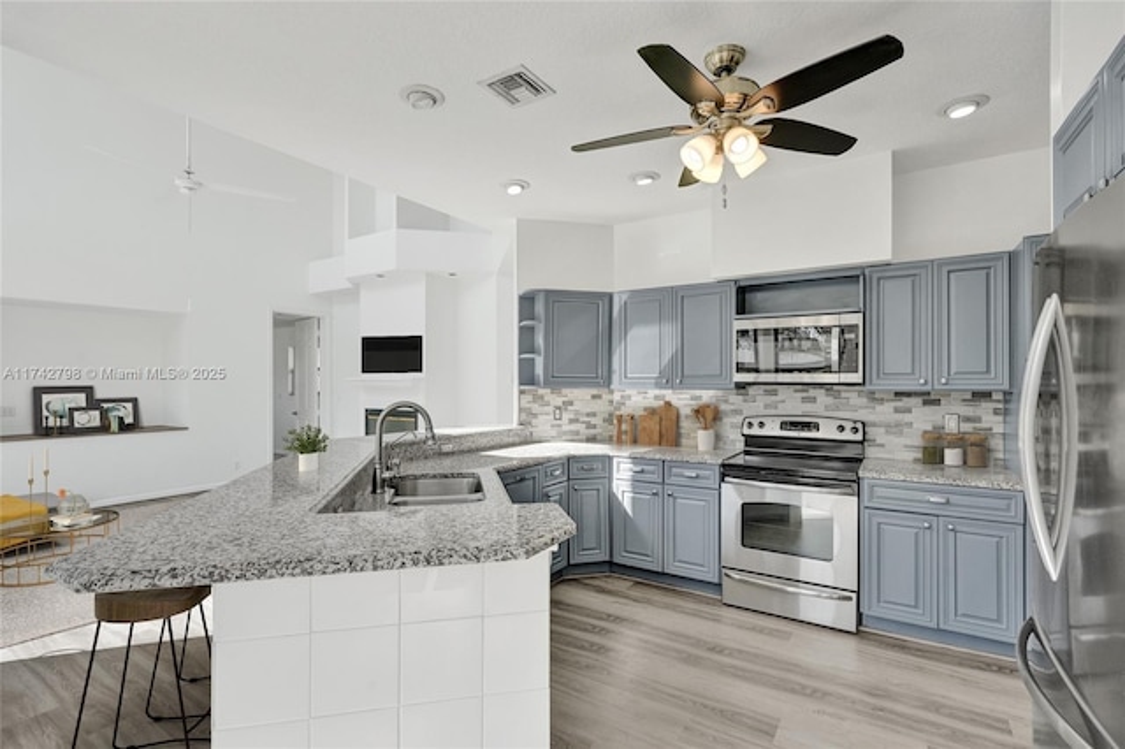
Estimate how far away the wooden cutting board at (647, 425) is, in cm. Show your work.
Endpoints: (648, 409), (648, 446)
Real size ≈ 28.8 cm
Size in pixels = 446 - 409 = 37 px
Focal length ≈ 580 px
Depth = focal length · real size / size in pixels = 580 · 28.8 / 37 = 451.5 cm
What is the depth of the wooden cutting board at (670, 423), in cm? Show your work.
Endpoints: (668, 401), (668, 447)
Real size ≈ 36.0 cm
Size in pixels = 447 - 401 = 46 px
Depth = focal length · real size / size in pixels = 580 · 36.0 / 46 = 453.9 cm
